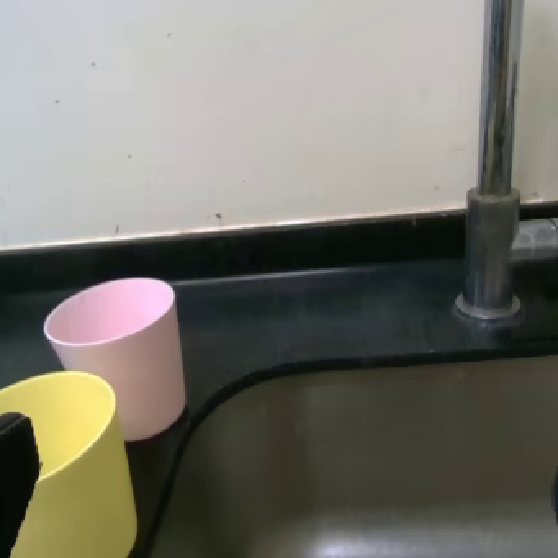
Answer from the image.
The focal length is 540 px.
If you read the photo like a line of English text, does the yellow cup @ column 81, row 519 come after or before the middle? Before.
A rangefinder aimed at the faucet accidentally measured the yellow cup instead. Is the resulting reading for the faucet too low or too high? Too low.
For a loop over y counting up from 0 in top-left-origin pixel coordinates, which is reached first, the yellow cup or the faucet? The faucet.
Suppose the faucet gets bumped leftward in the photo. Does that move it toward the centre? Yes.
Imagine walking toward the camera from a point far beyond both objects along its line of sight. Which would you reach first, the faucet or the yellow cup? The faucet.
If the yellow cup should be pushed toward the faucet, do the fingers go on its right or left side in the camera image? Left.
